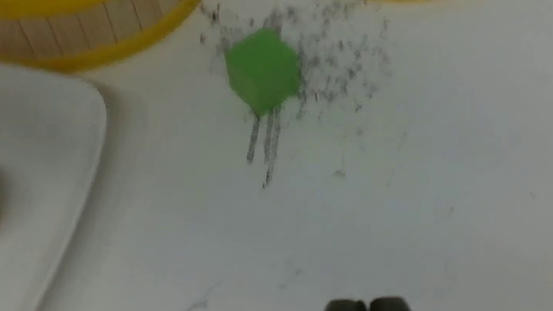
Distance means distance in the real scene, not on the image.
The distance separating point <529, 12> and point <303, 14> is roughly 16.5 centimeters.
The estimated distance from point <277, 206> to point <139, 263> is 8.7 centimeters.
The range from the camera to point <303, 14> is 52.0 centimeters.
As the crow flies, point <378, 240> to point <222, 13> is 21.4 centimeters.
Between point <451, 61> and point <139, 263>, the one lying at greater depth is point <451, 61>.
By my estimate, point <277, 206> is 43.3 centimeters from the camera.
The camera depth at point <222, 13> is 52.5 centimeters.
